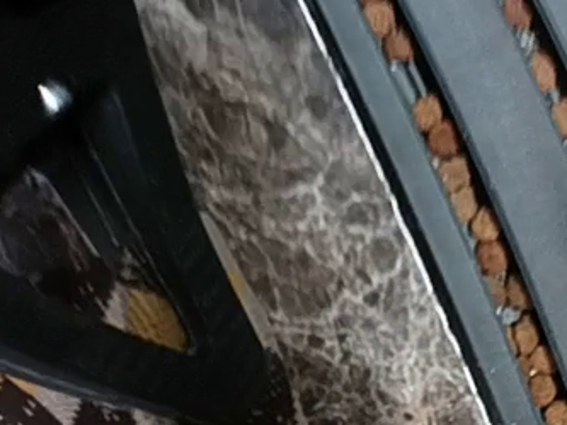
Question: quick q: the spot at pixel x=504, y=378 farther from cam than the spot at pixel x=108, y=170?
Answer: Yes.

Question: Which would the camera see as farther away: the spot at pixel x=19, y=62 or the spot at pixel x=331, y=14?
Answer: The spot at pixel x=331, y=14.

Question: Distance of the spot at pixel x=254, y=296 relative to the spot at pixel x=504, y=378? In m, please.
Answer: 0.060 m.

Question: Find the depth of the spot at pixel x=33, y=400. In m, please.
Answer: 0.132 m.

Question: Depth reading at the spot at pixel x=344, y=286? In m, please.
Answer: 0.128 m.

